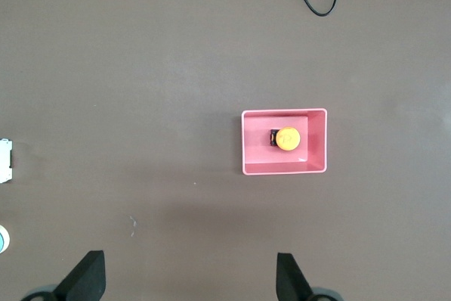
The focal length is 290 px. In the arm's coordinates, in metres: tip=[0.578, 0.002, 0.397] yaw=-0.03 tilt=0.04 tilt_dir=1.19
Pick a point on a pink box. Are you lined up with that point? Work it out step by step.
Pink box: pixel (264, 159)
Spot straight below the gripper: (202, 169)
Offset right in the picture ≈ 0.121 m
Offset up in the picture ≈ 0.016 m
Picture right, in the arm's axes = (cos(yaw), sin(yaw)) = (cos(-0.03), sin(-0.03)) = (1.000, -0.030)
Picture up, in the arm's axes = (-sin(yaw), cos(yaw)) = (0.030, 1.000)
Move = offset right × picture right + offset up × picture up = 0.121 × (1.000, -0.030) + 0.016 × (0.030, 1.000) = (0.121, 0.012) m
New position = tip + move = (0.578, 0.002) + (0.121, 0.012) = (0.699, 0.014) m
Length of the move = √(0.121² + 0.012²) = 0.122 m
Lined up (within 0.02 m)? 0.122 ≥ 0.02, so no
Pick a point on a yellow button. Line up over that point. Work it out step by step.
Yellow button: pixel (288, 135)
Spot straight below the gripper: (202, 169)
Offset right in the picture ≈ 0.146 m
Offset up in the picture ≈ 0.063 m
Picture right, in the arm's axes = (cos(yaw), sin(yaw)) = (cos(-0.03), sin(-0.03)) = (1.000, -0.030)
Picture up, in the arm's axes = (-sin(yaw), cos(yaw)) = (0.030, 1.000)
Move = offset right × picture right + offset up × picture up = 0.146 × (1.000, -0.030) + 0.063 × (0.030, 1.000) = (0.148, 0.059) m
New position = tip + move = (0.578, 0.002) + (0.148, 0.059) = (0.726, 0.061) m
Length of the move = √(0.148² + 0.059²) = 0.159 m
Lined up before the move (within 0.02 m)? 0.159 ≥ 0.02, so no
